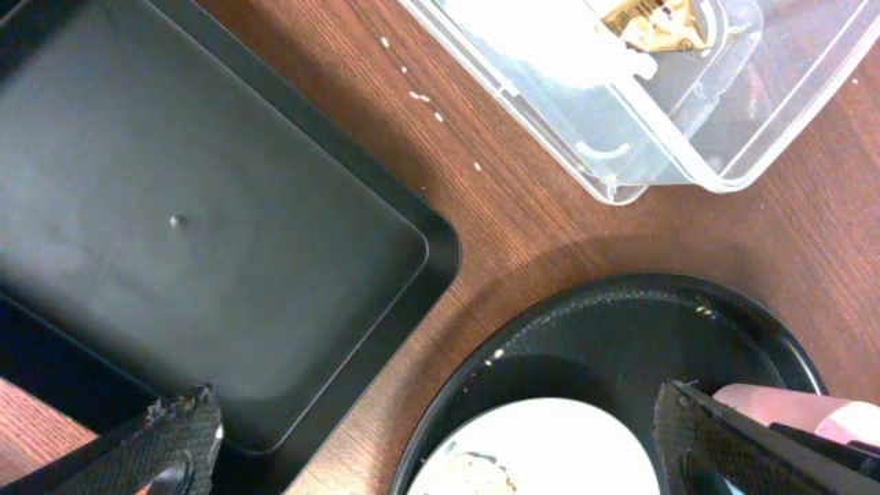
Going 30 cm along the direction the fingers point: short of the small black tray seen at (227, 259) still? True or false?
false

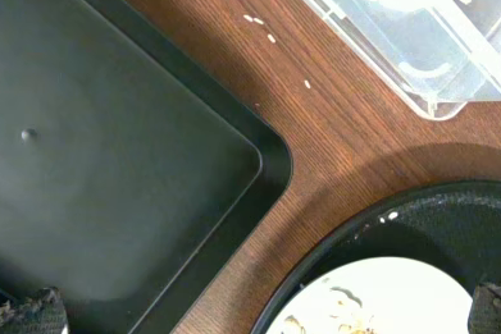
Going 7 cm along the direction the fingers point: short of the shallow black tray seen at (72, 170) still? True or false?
true

